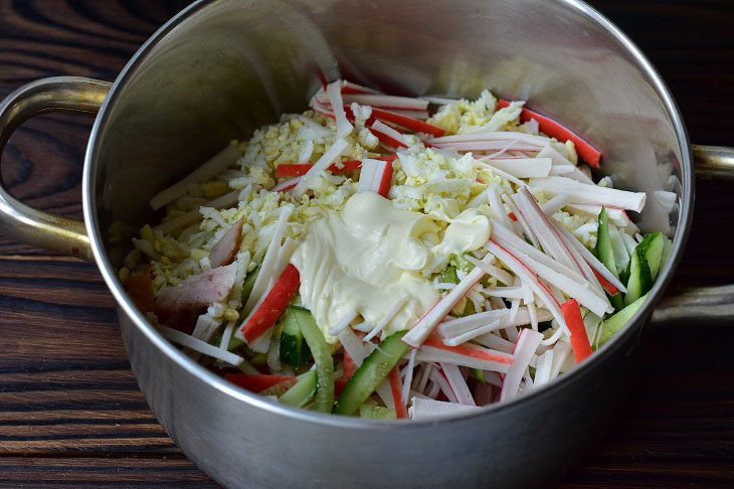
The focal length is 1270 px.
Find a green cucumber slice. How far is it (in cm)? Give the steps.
Pixel: (318, 357)
Endpoints: (303, 308), (331, 411)
Size in pixels = √((331 − 303)² + (411 − 308)²) = 107 px
Physical size ≈ 3.5 cm
Distance from the camera = focal length × physical size / size in pixels = 1270 × 3.5 / 107 = 41.5 cm
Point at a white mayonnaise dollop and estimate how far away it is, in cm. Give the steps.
Pixel: (377, 261)
Endpoints: (301, 285), (488, 226)
Size in pixels = √((488 − 301)² + (285 − 226)²) = 196 px
Physical size ≈ 6.8 cm
Distance from the camera = focal length × physical size / size in pixels = 1270 × 6.8 / 196 = 44.1 cm
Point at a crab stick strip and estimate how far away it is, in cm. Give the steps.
Pixel: (332, 168)
Endpoints: (276, 172), (396, 158)
Size in pixels = √((396 − 276)² + (172 − 158)²) = 121 px
Physical size ≈ 4.6 cm
Distance from the camera = focal length × physical size / size in pixels = 1270 × 4.6 / 121 = 48.3 cm
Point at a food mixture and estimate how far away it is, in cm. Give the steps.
Pixel: (396, 254)
Endpoints: (119, 274), (670, 241)
Size in pixels = √((670 − 119)² + (274 − 241)²) = 552 px
Physical size ≈ 19.3 cm
Distance from the camera = focal length × physical size / size in pixels = 1270 × 19.3 / 552 = 44.4 cm
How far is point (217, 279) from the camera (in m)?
0.438
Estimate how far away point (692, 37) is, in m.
0.559
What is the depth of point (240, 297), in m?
0.442
